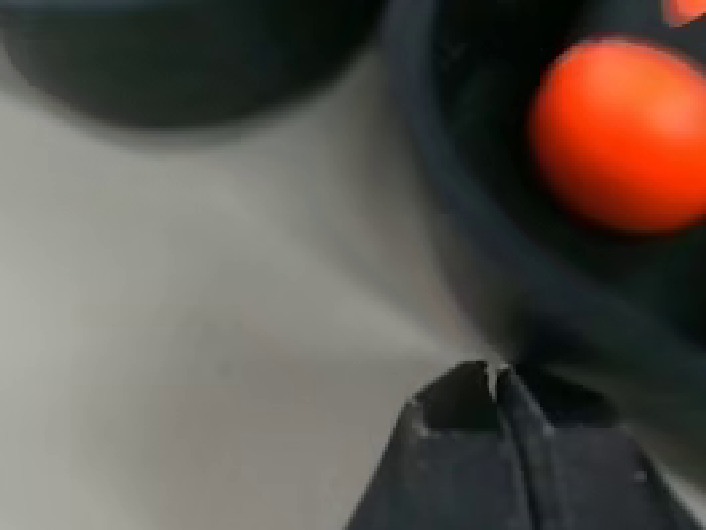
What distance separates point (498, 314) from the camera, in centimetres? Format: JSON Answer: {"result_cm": 9.9}
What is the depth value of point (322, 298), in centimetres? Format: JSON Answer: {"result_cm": 11.4}
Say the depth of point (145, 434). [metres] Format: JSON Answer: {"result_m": 0.111}
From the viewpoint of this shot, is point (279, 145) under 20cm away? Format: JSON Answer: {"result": true}
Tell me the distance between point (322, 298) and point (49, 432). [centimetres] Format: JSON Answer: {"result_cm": 3.2}
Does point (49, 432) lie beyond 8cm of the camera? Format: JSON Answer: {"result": true}
